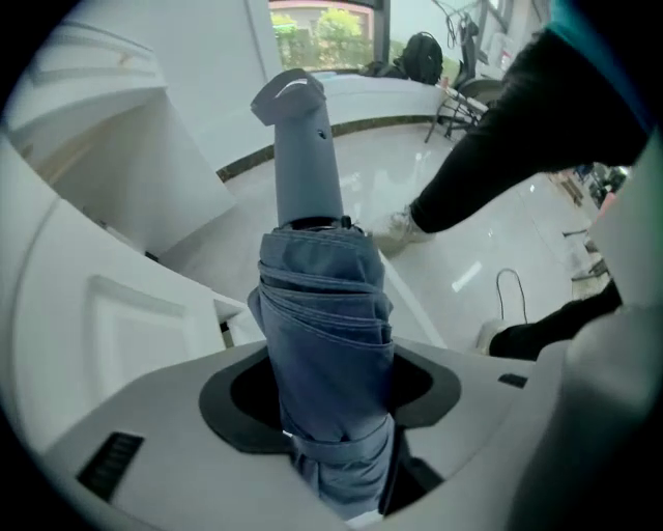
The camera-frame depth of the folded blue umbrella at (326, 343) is 5.7 centimeters.
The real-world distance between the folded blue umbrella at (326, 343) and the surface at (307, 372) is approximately 1.8 centimeters.
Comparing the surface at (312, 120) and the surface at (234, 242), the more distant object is the surface at (234, 242).
